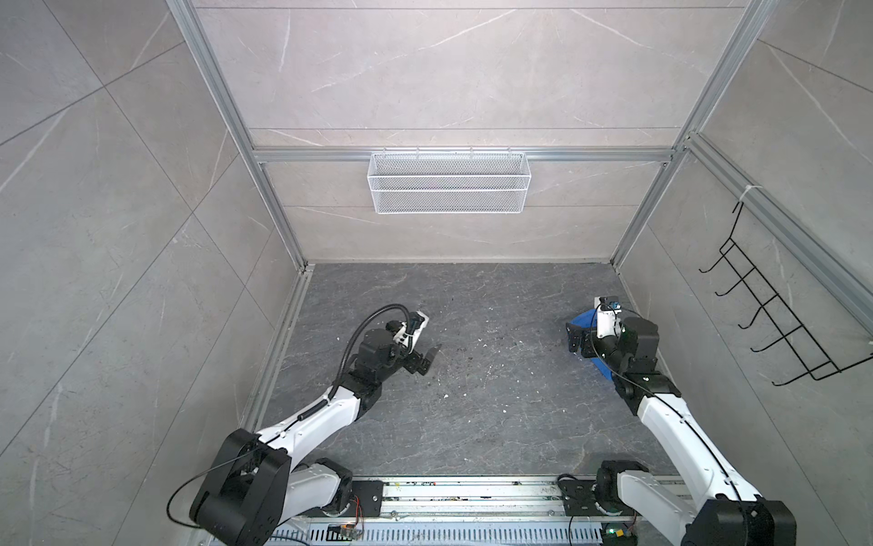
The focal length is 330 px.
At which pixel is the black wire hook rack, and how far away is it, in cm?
(819, 364), 58.9 cm
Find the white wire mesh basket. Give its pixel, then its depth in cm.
(395, 188), 95.9 cm
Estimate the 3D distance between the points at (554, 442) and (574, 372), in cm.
21.2
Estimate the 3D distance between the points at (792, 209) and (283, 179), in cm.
124.7
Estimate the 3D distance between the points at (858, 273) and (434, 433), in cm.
86.5
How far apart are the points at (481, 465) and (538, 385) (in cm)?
26.9
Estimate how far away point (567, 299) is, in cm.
112.9
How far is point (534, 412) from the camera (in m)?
0.88
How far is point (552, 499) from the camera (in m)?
0.76
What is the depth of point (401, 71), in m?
0.79
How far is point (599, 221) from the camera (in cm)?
113.7
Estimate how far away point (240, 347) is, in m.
0.93
